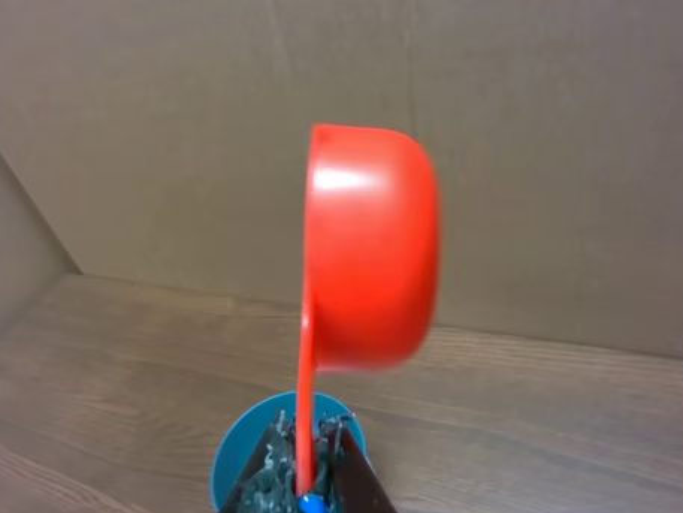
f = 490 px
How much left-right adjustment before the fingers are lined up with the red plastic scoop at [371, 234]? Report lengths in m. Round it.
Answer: right 0.01 m
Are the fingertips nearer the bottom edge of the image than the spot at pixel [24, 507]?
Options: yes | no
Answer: no
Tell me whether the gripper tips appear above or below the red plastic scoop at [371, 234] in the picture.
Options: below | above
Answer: below
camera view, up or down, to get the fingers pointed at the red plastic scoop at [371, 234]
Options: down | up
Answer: up
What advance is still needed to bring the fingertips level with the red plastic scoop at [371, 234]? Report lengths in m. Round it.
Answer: 0.01 m
